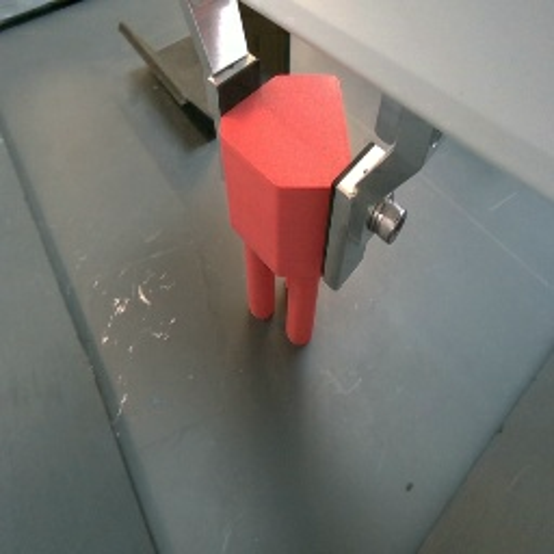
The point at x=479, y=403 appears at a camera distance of 18.2 centimetres.
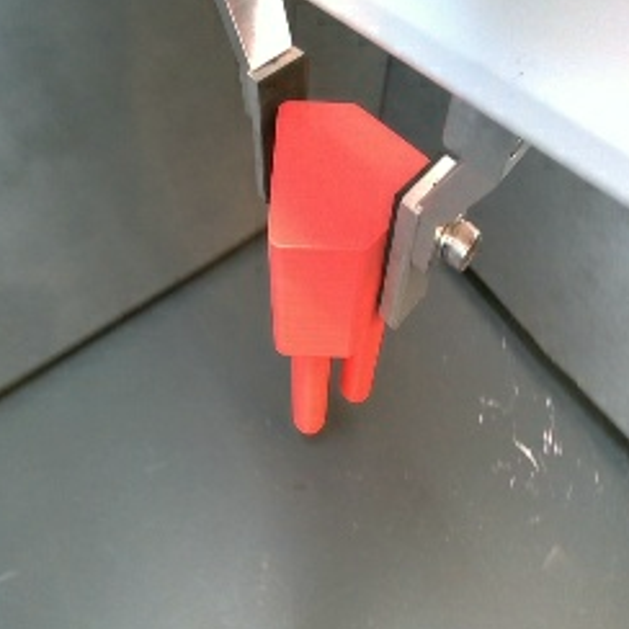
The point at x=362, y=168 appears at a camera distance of 13.2 centimetres.
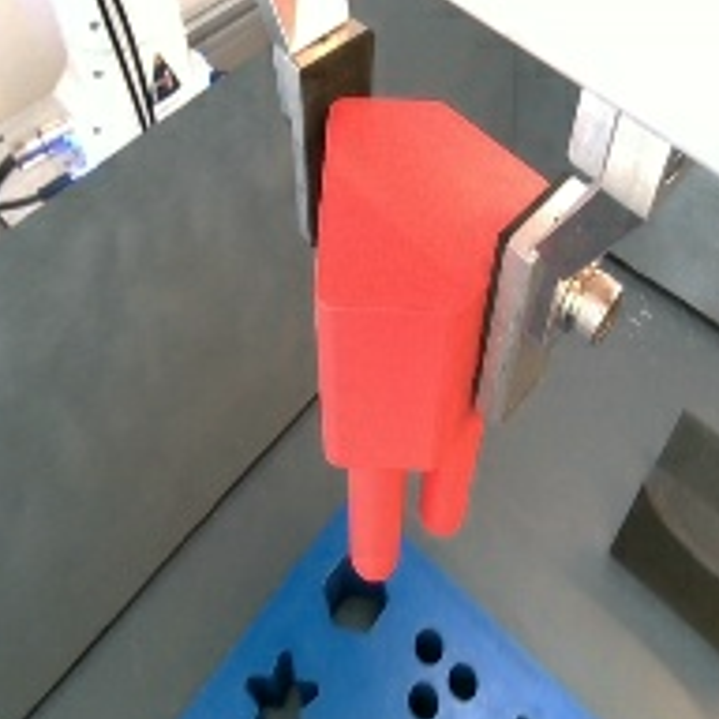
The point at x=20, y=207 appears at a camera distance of 65.6 centimetres.
